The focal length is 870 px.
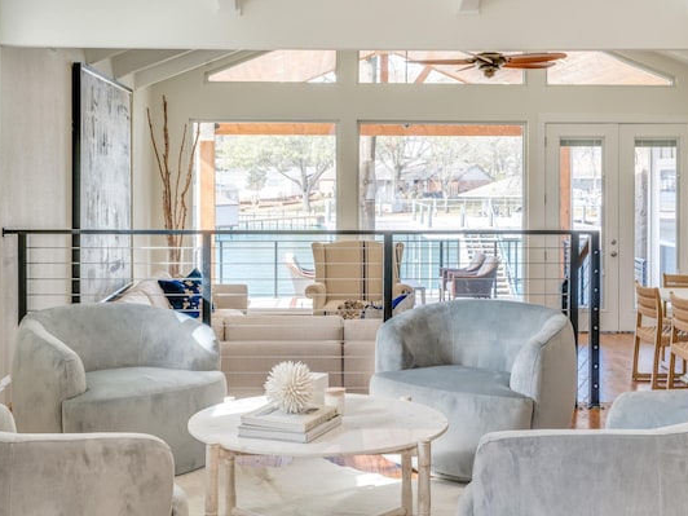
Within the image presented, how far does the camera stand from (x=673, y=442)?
6.64 ft

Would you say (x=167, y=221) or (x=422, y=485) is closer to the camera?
(x=422, y=485)

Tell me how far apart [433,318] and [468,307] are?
0.61 feet

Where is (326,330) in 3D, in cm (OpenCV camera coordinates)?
(-9, 39, 471)

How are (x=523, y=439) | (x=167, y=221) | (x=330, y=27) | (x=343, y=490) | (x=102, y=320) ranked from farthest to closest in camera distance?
1. (x=167, y=221)
2. (x=330, y=27)
3. (x=102, y=320)
4. (x=343, y=490)
5. (x=523, y=439)

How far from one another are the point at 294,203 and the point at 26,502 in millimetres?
6968

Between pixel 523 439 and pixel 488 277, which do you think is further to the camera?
pixel 488 277

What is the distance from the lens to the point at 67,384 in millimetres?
3585

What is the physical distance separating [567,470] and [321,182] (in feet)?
22.6

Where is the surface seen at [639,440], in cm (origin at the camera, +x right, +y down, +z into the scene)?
(68, 42, 202)

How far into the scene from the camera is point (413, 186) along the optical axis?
887 centimetres

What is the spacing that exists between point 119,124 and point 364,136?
268 centimetres

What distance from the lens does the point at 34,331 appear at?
3788mm

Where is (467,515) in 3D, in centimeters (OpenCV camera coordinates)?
(32, 66, 225)

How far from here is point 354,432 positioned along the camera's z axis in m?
2.92

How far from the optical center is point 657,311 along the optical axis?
221 inches

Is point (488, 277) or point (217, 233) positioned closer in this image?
point (217, 233)

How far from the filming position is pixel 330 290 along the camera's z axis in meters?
8.09

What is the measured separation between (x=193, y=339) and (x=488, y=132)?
545 centimetres

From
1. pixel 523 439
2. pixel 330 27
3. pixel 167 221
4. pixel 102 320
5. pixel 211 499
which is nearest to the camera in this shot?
pixel 523 439

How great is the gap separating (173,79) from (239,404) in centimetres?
596

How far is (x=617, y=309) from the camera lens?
28.9ft

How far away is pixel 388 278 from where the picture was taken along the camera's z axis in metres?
4.90
